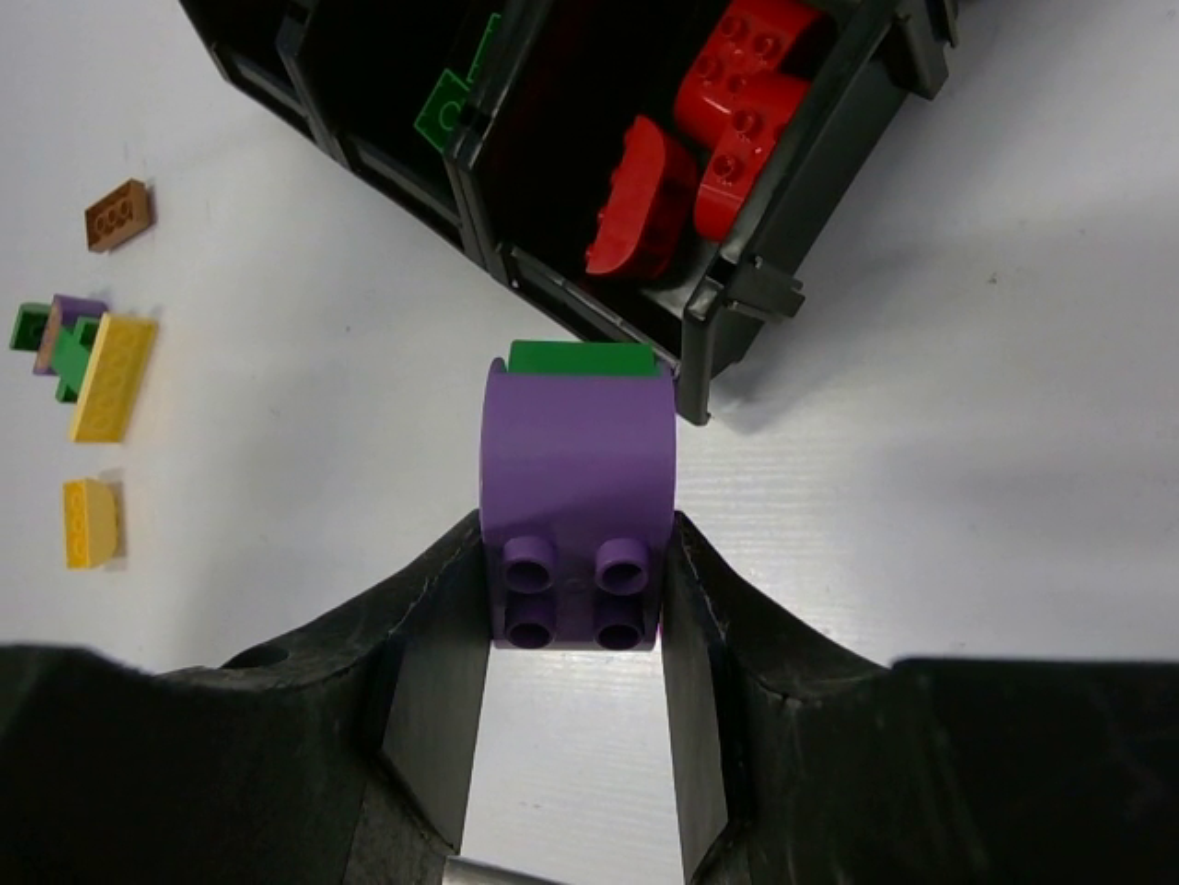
(1) For a 0.02 m opening, is the purple lego at (x=579, y=447) narrow enough? Format: JSON
Solution: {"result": false}
